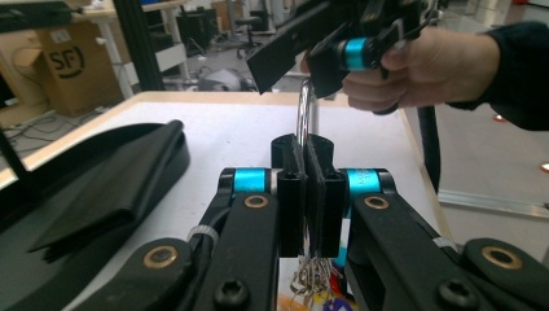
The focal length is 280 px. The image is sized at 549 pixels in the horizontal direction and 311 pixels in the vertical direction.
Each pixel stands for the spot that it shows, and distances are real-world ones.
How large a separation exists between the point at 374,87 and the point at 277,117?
9.64 inches

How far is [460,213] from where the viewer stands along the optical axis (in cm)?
108.3

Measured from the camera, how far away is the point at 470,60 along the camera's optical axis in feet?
0.76

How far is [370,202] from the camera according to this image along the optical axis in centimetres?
7.4

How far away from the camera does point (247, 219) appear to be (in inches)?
2.63

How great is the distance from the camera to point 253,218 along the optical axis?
0.221ft

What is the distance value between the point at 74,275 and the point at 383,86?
28.2 cm

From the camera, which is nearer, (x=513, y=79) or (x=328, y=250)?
(x=328, y=250)

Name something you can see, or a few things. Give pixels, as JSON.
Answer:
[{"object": "ring", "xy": [303, 110]}]

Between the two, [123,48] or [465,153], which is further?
[123,48]

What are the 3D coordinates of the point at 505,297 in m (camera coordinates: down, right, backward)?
(0.025, 0.041, -0.050)

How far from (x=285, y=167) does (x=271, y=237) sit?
3.4 cm

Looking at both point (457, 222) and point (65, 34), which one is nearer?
point (457, 222)

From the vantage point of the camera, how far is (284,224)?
0.09 meters

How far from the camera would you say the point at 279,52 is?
0.594 feet

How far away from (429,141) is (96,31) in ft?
8.55

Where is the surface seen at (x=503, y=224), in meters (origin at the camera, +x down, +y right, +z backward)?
(0.254, 0.834, -1.018)

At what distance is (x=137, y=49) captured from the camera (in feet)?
4.04
